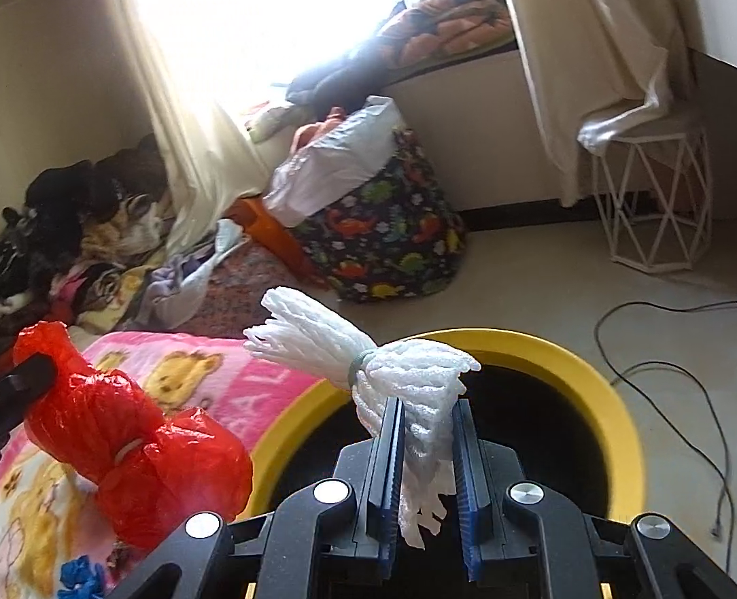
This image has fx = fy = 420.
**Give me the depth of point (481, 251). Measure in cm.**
It's 143.2 cm away.

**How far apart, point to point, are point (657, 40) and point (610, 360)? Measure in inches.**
It comes to 31.2 in.

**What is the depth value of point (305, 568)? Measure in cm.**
Approximately 5.8 cm.

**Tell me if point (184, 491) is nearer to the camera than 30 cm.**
yep

